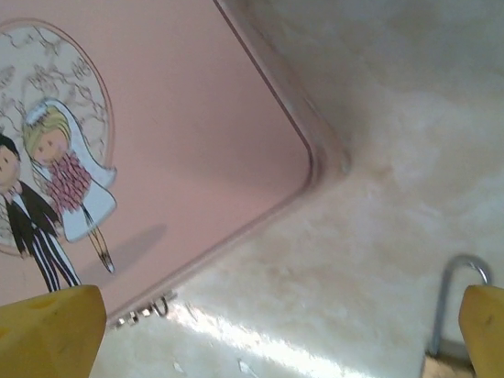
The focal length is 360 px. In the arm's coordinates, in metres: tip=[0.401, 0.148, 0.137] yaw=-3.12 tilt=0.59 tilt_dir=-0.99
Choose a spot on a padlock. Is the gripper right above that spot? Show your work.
Padlock: pixel (446, 363)
Where the gripper would land: (353, 235)
Error right in the picture ≈ 0.050 m
Error up in the picture ≈ -0.066 m
Picture right, in the arm's axes = (cos(yaw), sin(yaw)) = (cos(-3.12), sin(-3.12)) = (-1.000, -0.022)
Picture up, in the arm's axes = (-sin(yaw), cos(yaw)) = (0.022, -1.000)
Move = error right * picture right + error up * picture up = 0.050 * (-1.000, -0.022) + (-0.066) * (0.022, -1.000) = (-0.051, 0.065) m
New position = tip + move = (0.401, 0.148) + (-0.051, 0.065) = (0.350, 0.213) m
Distance to move = sqrt((-0.051)^2 + 0.065^2) = 0.083 m
Lined up (within 0.02 m)? 0.083 >= 0.02, so no
